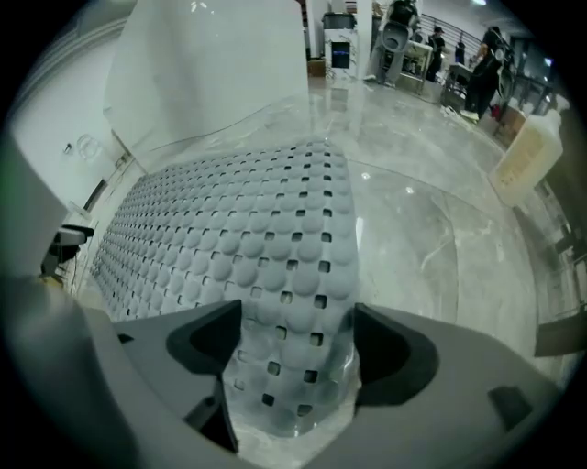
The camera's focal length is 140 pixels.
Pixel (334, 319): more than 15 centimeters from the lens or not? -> No
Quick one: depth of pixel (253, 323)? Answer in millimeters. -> 101 millimeters
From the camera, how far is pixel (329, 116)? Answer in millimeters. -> 294 millimeters
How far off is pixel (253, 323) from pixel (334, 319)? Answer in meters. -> 0.066 meters
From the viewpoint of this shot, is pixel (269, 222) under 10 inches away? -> Yes
